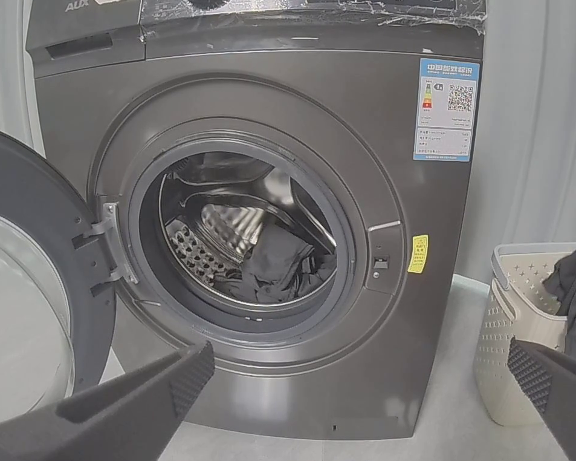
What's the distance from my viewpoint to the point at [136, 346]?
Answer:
Maybe 563mm.
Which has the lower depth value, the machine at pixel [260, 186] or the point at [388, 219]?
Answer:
The point at [388, 219] is nearer.
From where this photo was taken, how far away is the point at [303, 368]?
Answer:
Depth: 505mm.
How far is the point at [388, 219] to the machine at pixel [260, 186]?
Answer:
It's about 390mm.
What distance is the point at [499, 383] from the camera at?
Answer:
The point at [499, 383] sits about 542mm away.
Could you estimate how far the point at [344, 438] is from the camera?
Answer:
It's roughly 596mm from the lens.
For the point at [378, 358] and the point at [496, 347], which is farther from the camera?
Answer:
Probably the point at [496, 347].
